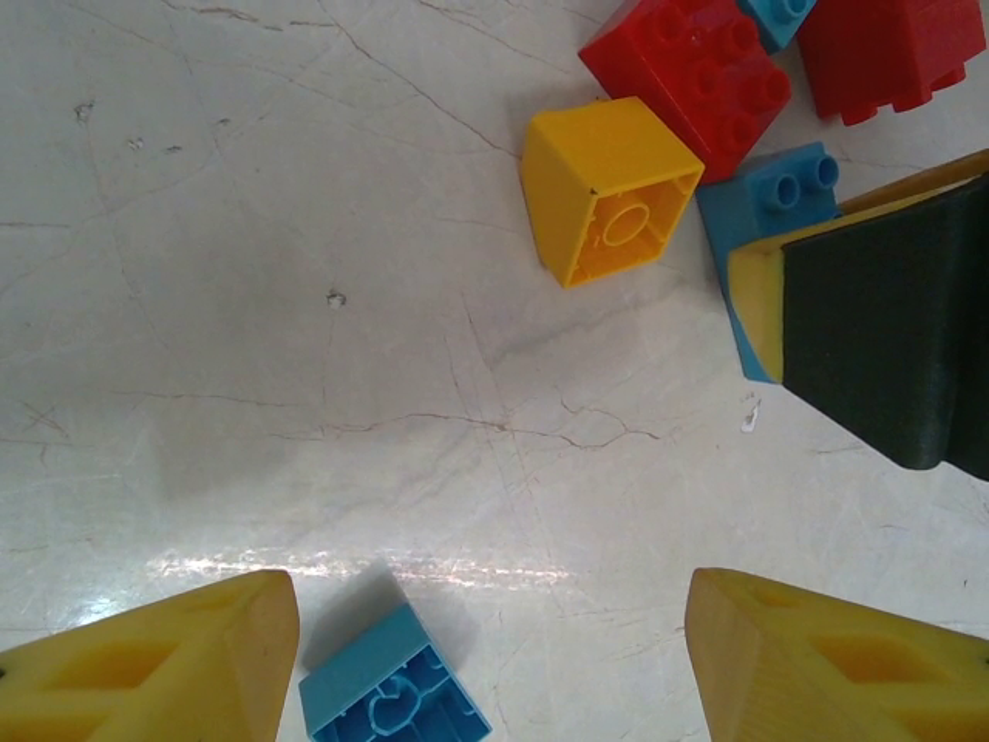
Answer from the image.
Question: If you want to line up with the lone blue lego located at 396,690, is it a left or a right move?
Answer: left

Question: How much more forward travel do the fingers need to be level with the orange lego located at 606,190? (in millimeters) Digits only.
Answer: 66

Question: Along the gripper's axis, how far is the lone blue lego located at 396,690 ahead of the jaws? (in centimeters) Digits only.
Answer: 2.7

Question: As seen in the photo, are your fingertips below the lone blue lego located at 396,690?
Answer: no

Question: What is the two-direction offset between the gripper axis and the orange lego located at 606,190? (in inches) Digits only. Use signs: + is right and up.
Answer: [+1.0, +2.0]

